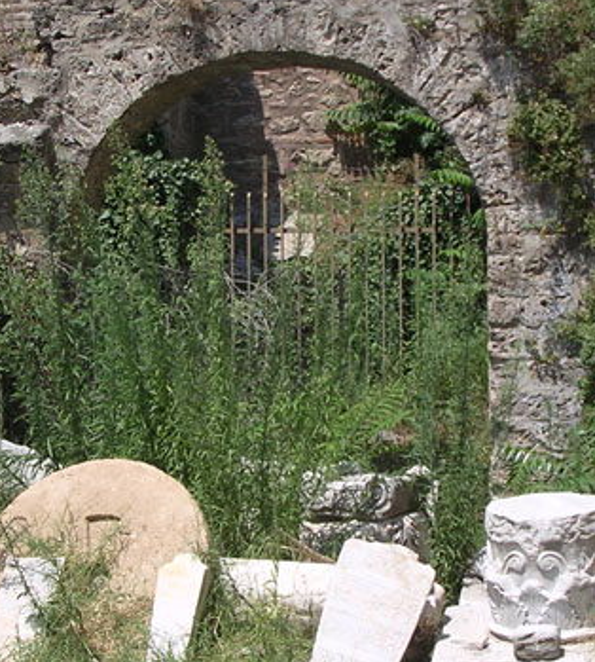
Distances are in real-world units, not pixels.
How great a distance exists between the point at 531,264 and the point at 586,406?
0.98m

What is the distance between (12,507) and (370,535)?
1735 mm

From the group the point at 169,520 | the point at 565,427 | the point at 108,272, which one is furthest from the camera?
the point at 565,427

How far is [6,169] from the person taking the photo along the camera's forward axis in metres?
8.63

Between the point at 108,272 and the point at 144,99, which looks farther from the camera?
the point at 144,99

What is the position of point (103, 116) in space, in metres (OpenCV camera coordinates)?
(-1.40, -1.54, 8.84)

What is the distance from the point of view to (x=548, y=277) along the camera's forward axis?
814 cm

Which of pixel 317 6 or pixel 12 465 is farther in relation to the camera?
pixel 317 6

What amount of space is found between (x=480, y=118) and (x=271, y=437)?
3.12 m

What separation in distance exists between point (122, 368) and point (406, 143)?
26.1 feet

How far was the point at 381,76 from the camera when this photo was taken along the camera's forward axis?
841 centimetres

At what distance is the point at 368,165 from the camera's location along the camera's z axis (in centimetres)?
1397

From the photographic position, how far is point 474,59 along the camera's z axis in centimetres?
825

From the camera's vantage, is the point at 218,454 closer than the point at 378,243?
Yes

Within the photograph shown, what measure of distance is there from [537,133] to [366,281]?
1.53 m

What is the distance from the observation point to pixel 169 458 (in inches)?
252

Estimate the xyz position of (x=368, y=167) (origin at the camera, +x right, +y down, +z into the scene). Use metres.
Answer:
(0.80, -1.83, 13.91)

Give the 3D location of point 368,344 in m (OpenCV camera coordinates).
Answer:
(0.43, 0.08, 7.53)

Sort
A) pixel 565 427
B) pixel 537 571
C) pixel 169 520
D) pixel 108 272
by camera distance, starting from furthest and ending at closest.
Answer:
1. pixel 565 427
2. pixel 108 272
3. pixel 169 520
4. pixel 537 571

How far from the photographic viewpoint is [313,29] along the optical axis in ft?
27.9

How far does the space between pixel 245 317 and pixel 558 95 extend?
259 centimetres

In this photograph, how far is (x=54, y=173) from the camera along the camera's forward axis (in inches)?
346

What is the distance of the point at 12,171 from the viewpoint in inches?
340
